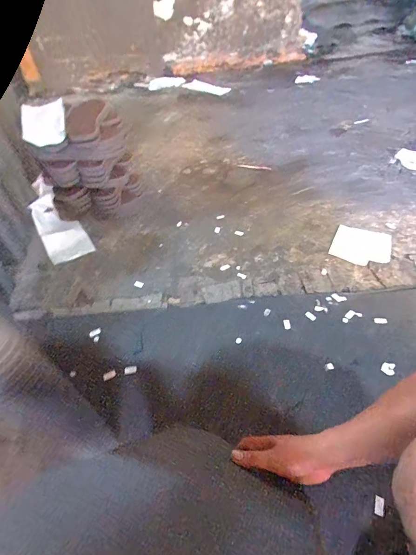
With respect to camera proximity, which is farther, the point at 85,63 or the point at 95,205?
the point at 85,63

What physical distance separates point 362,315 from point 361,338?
0.057 meters

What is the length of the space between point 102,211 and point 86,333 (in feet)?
1.372

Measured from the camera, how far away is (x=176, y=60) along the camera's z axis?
6.815 ft

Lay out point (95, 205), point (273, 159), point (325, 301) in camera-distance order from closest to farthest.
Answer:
point (325, 301)
point (95, 205)
point (273, 159)

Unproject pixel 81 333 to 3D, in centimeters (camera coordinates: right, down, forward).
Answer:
(-29.1, 12.9, 73.8)

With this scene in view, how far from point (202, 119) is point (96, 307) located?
1.193 meters

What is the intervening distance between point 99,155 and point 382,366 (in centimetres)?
86.6

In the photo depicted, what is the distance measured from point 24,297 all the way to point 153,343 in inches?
14.74

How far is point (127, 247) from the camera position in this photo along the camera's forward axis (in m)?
0.947

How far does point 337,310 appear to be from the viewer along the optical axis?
73.2 cm

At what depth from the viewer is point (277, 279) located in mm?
824

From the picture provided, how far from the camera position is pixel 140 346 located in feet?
2.364

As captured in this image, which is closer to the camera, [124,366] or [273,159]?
[124,366]

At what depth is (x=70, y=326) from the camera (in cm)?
76.2

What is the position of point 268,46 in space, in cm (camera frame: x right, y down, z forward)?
(39.8, -151.6, 211.2)

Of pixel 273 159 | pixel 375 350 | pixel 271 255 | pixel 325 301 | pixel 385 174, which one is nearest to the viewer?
pixel 375 350

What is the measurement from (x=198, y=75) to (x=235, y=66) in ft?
0.866

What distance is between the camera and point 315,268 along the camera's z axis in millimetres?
838

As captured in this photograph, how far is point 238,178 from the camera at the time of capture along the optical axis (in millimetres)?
1257

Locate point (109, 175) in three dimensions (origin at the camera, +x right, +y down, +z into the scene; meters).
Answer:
(-0.295, -0.306, 0.964)

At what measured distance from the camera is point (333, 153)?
3.873 ft

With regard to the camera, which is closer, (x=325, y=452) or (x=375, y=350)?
(x=325, y=452)
